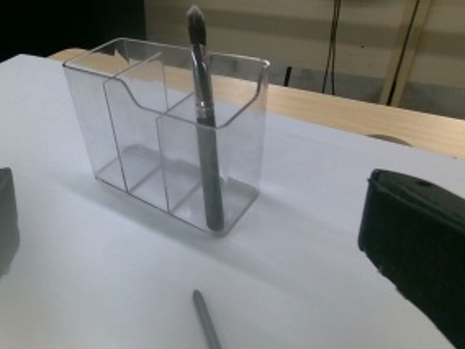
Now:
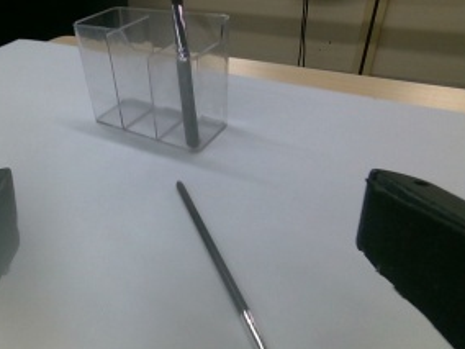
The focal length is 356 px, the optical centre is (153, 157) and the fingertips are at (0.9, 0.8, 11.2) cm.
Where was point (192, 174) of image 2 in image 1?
[214, 274]
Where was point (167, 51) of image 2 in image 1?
[184, 110]
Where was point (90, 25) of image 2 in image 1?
[84, 67]
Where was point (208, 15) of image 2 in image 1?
[241, 57]
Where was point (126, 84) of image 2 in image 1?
[128, 133]
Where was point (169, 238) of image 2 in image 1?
out of view
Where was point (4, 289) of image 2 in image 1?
out of view
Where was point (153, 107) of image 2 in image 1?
[163, 160]
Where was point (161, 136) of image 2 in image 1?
[174, 208]
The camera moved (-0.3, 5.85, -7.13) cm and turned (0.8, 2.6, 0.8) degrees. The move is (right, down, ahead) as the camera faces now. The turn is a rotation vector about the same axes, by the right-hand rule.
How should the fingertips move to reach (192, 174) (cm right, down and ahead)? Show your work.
Same point in image 1: (214, 274)
Lens distortion: small
Corrected for the turn = (214, 274) rotated by (-0.8, -2.6, -0.8) degrees = (199, 278)
Shift in y = 278 − 174 = 104 px
Pixels from centre = 278 − 157 = 121 px
Depth = (focal length × move down − pixels from centre × move ahead) ÷ shift = (356 × 5.85 − 121 × (-7.13)) ÷ 104 = (2082.6 − (-862.73)) ÷ 104 = 2945.33 ÷ 104 = 28.3 cm
Right of the camera = (x − centre x) × depth ÷ focal length = (192 − 153) × 28.3 ÷ 356 = 3.1 cm
Down from the camera = (y − centre y) × depth ÷ focal length = (174 − 157) × 28.3 ÷ 356 = 1.4 cm
From the fingertips = (right, down, depth) − fingertips = (3.1, 1.4, 28.3) − (0.9, 0.8, 11.2) = (2.2, 0.6, 17.1) cm
Between the fingers? no
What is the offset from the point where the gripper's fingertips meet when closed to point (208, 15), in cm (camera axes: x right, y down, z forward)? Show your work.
Same point in image 1: (241, 57)
Lens distortion: small
Corrected for the turn = (241, 57) rotated by (-0.8, -2.6, -0.8) degrees = (222, 62)
Shift in y = 62 − 15 = 47 px
Pixels from centre = 62 − 157 = -95 px
Depth = (focal length × move down − pixels from centre × move ahead) ÷ shift = (356 × 5.85 − (-95) × (-7.13)) ÷ 47 = (2082.6 − 677.35) ÷ 47 = 1405.25 ÷ 47 = 29.9 cm
Right of the camera = (x − centre x) × depth ÷ focal length = (208 − 153) × 29.9 ÷ 356 = 4.6 cm
Down from the camera = (y − centre y) × depth ÷ focal length = (15 − 157) × 29.9 ÷ 356 = -11.9 cm
From the fingertips = (right, down, depth) − fingertips = (4.6, -11.9, 29.9) − (0.9, 0.8, 11.2) = (3.7, -12.7, 18.7) cm
Between the fingers? no
